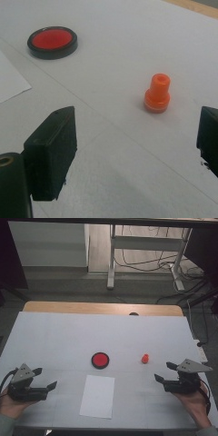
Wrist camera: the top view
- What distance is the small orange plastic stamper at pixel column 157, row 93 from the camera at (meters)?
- 0.191 m
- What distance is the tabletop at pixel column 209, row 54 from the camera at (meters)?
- 0.281 m
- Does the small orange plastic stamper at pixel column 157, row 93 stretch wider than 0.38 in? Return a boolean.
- true
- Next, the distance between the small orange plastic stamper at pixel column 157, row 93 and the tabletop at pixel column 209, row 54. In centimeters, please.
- 14.2 cm
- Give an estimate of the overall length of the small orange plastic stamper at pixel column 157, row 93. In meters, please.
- 0.040 m
